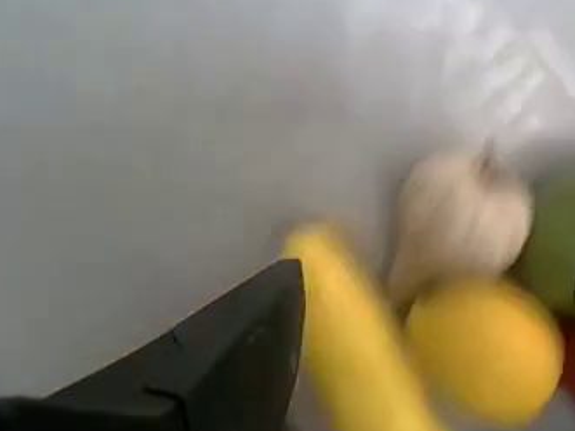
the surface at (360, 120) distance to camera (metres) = 0.209
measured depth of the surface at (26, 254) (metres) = 0.231
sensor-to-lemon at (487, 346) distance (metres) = 0.197
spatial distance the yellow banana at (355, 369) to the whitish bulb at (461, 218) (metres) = 0.070
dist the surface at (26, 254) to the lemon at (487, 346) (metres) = 0.175
